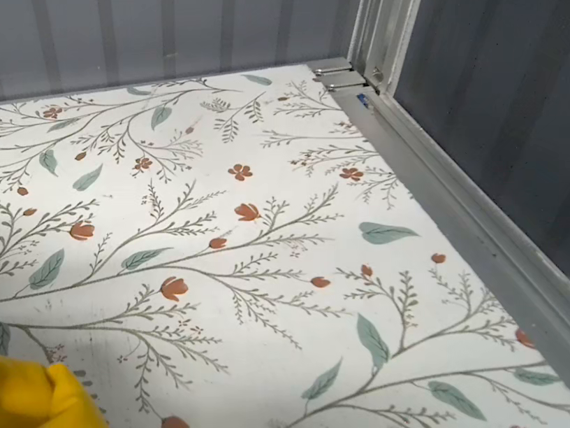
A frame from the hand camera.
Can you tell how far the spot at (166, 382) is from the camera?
The depth is 8.4 inches.
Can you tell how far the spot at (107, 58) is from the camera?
The depth is 16.8 inches.
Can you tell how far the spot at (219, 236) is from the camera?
The depth is 11.3 inches.
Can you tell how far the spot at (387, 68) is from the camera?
The depth is 19.9 inches.
